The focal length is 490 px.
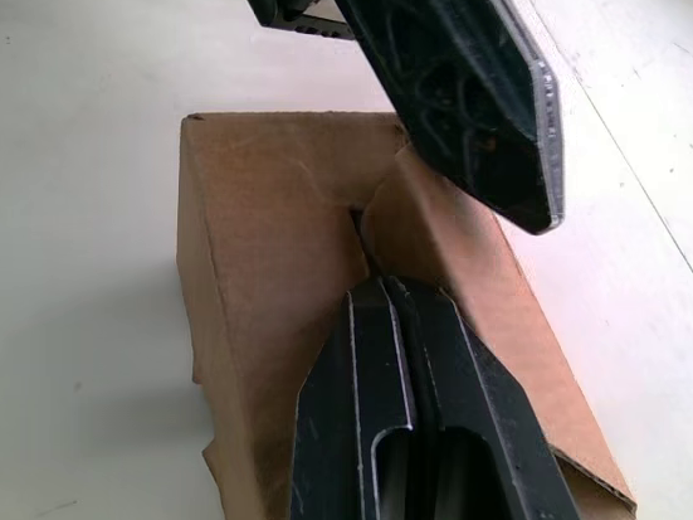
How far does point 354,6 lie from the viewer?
0.314ft

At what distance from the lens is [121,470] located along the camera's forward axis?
0.126 m

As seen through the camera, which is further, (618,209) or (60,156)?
(618,209)

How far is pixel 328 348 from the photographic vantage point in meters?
0.075

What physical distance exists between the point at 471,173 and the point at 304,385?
0.172ft

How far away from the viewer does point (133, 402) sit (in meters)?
0.134

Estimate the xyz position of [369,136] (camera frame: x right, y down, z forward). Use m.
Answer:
(0.005, -0.029, 0.117)

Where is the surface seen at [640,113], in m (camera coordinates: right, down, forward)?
(0.173, -0.085, 0.289)

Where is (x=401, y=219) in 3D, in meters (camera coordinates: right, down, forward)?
(0.011, -0.008, 0.102)

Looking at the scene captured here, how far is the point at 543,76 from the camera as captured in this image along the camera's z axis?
0.087 m

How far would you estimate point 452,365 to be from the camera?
0.067 metres

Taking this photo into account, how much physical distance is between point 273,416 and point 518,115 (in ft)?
0.218

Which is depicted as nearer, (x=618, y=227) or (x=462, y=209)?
(x=462, y=209)

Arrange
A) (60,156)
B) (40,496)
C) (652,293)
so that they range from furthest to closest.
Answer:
1. (652,293)
2. (60,156)
3. (40,496)

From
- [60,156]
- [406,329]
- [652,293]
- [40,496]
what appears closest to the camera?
[406,329]

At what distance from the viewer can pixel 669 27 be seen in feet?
1.133

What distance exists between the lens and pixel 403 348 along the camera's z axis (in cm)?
7.5

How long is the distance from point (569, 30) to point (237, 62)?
8.48 inches

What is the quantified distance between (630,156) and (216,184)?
0.817 ft

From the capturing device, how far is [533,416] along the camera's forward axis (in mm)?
62

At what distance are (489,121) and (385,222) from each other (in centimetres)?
3.0

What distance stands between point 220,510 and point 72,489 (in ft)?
0.126

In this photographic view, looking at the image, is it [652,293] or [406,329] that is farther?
[652,293]
